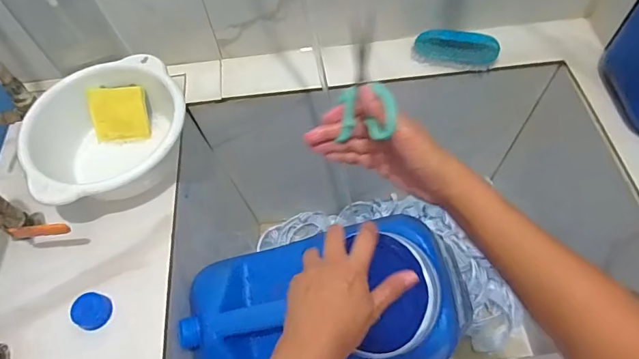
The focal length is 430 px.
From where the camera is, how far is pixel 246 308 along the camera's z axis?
0.511 meters

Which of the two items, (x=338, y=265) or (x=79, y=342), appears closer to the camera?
(x=338, y=265)

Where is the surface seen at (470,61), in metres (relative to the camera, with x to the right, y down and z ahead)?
(0.226, -0.178, 0.645)

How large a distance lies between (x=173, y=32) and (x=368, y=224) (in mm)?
459

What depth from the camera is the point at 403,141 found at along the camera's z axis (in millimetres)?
368

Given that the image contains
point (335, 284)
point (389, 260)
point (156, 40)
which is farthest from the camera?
point (156, 40)

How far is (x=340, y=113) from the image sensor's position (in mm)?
412

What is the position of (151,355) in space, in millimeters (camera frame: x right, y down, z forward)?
(-184, 193, 472)

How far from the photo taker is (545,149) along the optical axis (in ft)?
2.462

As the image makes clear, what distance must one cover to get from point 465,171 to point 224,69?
46.1 centimetres

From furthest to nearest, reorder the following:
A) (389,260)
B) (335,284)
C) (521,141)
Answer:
(521,141), (389,260), (335,284)

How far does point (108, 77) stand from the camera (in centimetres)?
61.4

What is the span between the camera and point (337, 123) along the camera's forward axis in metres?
0.414

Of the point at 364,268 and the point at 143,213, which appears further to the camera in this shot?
the point at 143,213

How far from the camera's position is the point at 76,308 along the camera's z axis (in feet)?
1.596

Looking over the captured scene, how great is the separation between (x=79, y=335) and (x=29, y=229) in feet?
0.439

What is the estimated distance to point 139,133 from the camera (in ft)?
1.984

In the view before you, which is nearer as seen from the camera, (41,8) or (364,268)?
(364,268)

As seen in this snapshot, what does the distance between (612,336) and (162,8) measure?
0.663 metres

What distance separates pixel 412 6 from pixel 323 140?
33.2 centimetres

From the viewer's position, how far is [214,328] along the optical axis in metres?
0.481

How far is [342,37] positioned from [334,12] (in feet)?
0.137

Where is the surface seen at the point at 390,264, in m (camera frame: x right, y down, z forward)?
(0.073, 0.087, 0.441)
